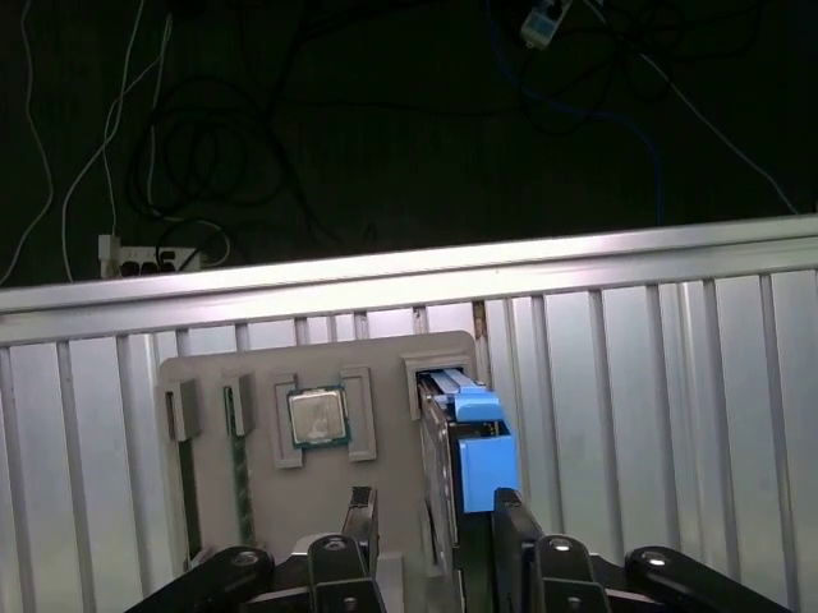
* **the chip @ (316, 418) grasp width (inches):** 1.4
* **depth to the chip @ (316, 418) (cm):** 31.7
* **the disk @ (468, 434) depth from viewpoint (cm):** 18.4
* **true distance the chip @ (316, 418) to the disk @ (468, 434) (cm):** 15.7
